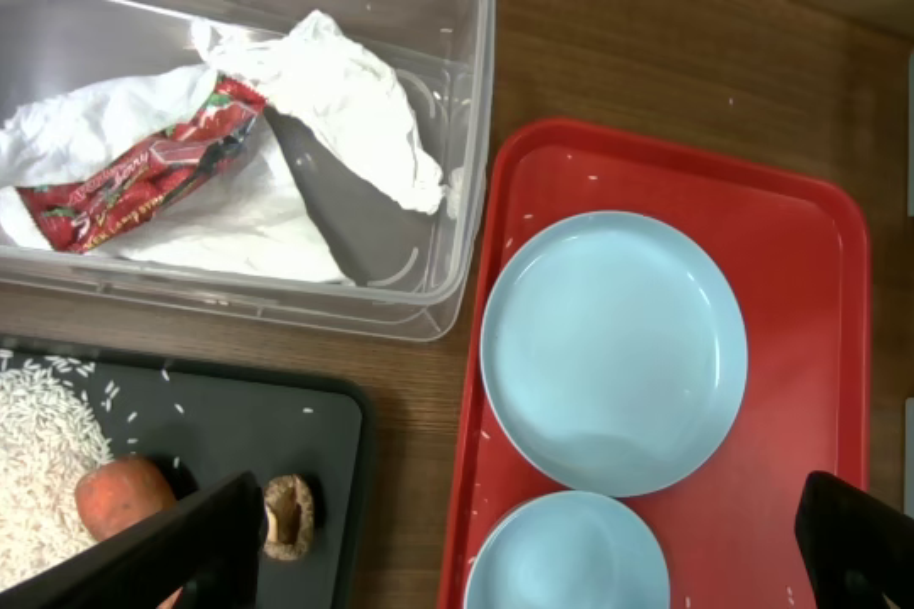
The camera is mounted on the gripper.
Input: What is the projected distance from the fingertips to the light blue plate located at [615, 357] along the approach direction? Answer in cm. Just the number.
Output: 25
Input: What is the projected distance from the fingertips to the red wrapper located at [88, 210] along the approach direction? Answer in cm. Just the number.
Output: 20
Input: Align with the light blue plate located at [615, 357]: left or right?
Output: right
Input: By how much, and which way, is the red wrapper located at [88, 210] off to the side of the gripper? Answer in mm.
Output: left: 228
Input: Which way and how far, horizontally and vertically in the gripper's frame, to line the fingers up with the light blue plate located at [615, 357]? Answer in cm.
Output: right: 5 / down: 12
